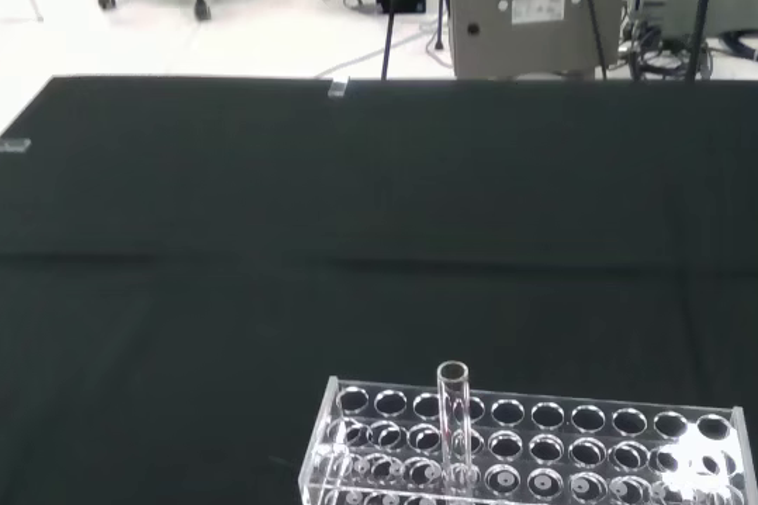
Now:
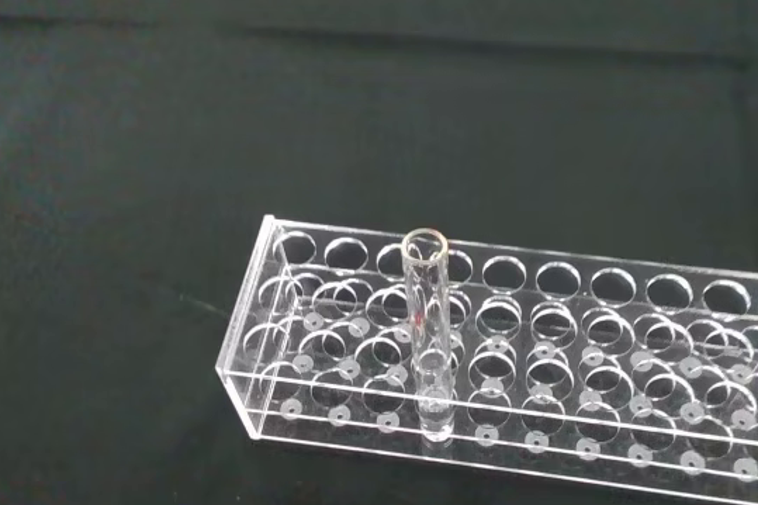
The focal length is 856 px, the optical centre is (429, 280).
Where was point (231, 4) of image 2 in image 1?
[286, 242]
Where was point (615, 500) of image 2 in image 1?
out of view
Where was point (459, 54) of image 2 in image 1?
[462, 270]
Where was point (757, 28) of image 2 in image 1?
[686, 247]
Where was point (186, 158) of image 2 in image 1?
[255, 351]
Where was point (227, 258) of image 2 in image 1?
[290, 422]
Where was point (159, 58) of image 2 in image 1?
[233, 281]
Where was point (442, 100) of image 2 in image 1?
[451, 303]
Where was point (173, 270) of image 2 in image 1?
[248, 433]
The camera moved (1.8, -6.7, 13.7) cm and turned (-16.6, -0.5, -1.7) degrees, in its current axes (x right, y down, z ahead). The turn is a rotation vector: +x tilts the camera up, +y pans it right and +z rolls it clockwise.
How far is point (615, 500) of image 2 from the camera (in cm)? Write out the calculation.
Same point in image 1: out of view, so can't triangulate
Depth ~ 39.4 cm
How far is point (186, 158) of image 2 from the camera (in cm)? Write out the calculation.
Same point in image 1: (255, 351)
Lens distortion: small
With the camera's turn undone = (255, 351) rotated by (16.6, 0.5, 1.7) degrees = (261, 95)
Parallax in x = 261 - 186 = 75 px
Pixels from centre = 261 - 429 = -168 px
Depth = (focal length * move right - pixels from centre * move ahead) / parallax = (856 * 1.8 - (-168) * 13.7) / 75 = (1540.8 - (-2301.6)) / 75 = 3842.4 / 75 = 51.2 cm
